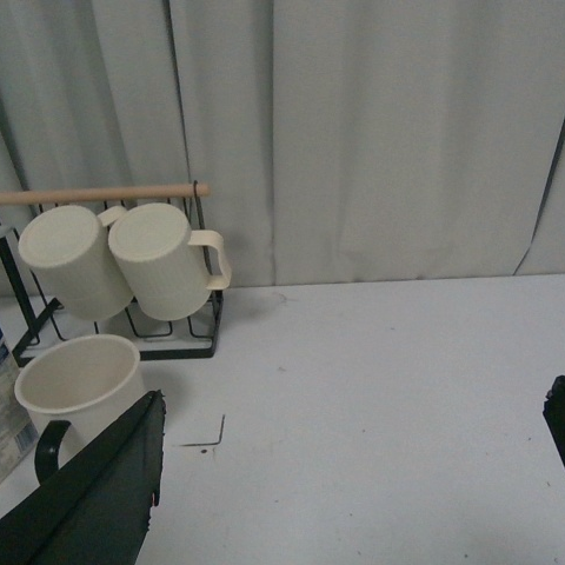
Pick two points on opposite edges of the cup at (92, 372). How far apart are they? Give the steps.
Physical size ~ 9.3 cm
Edges: (34, 424), (129, 341)
Apparent size = sqrt((129 - 34)**2 + (424 - 341)**2) = 126 px
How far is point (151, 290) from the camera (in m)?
0.453
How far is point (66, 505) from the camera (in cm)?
6.7
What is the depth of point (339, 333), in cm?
55.6
